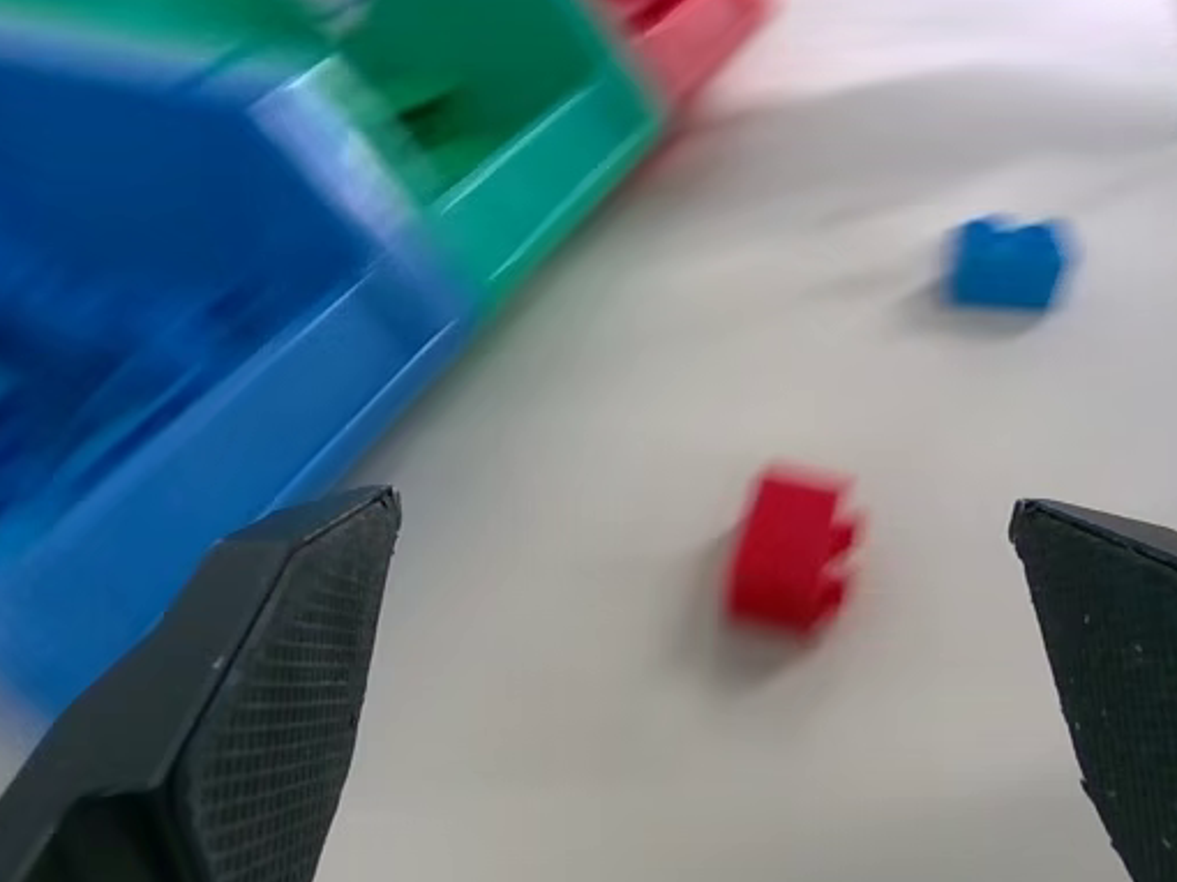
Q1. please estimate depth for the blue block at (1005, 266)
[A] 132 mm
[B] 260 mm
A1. B

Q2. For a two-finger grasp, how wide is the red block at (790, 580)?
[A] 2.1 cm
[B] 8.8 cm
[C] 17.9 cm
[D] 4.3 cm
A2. A

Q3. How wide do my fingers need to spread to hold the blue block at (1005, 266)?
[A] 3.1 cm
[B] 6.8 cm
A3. A

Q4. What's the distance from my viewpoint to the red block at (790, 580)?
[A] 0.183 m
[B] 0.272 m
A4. A

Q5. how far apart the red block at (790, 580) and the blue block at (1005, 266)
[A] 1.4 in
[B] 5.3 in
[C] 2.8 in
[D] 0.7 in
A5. B

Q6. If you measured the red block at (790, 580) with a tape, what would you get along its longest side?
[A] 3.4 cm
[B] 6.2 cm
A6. A

